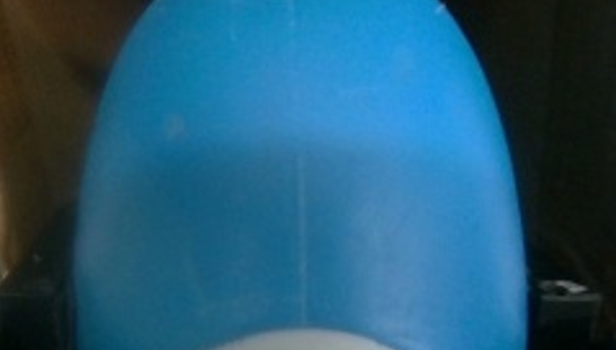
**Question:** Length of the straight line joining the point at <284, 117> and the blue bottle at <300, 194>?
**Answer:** 0.4 inches

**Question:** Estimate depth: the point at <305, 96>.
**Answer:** Roughly 2.8 inches.

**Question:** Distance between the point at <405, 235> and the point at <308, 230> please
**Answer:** Roughly 0.5 inches in a straight line.

